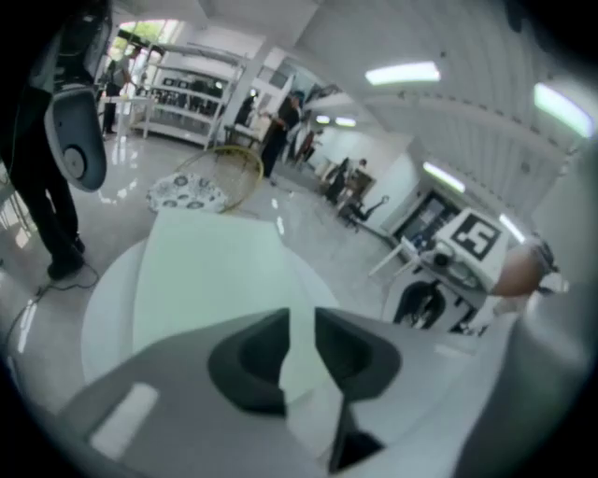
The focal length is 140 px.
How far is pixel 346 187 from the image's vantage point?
347.0 centimetres

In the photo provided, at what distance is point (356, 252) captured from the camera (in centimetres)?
252.8

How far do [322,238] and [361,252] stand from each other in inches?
38.27

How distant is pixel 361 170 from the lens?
10.898ft

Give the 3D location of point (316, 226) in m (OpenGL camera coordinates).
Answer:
(0.275, 0.248, -2.367)

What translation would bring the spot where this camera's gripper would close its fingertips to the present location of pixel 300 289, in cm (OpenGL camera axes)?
(-0.7, -3.8, -14.6)

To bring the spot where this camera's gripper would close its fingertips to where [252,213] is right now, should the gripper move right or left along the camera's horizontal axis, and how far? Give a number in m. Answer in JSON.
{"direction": "left", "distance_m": 0.592}

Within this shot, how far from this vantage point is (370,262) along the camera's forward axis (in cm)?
258.4

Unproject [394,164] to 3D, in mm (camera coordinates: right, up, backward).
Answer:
(2217, 1792, -2717)

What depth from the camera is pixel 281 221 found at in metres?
1.913

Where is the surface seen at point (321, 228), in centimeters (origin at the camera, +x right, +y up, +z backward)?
(38.0, 22.2, -243.0)

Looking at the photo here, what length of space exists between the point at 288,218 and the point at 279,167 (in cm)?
173.6

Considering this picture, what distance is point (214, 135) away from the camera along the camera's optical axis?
2099 millimetres

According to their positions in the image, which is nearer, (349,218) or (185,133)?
(185,133)

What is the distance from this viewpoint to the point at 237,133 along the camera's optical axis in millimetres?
1798

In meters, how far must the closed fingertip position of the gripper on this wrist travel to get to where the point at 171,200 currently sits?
0.756

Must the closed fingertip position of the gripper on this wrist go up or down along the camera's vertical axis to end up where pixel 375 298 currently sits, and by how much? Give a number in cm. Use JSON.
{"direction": "down", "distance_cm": 80.5}

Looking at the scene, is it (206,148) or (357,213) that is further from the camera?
(357,213)

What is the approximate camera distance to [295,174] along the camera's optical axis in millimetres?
3233

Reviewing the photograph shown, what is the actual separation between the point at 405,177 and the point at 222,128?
434.4cm

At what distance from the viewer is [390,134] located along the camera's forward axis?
2.702m

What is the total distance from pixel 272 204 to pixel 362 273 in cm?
178.4

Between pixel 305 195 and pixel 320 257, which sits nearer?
pixel 320 257

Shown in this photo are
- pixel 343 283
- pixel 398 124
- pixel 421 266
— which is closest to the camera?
pixel 421 266

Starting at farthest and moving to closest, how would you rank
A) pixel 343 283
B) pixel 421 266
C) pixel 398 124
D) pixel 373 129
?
pixel 373 129
pixel 398 124
pixel 343 283
pixel 421 266

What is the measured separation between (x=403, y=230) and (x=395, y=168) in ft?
8.037

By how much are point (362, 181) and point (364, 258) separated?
200.6 cm
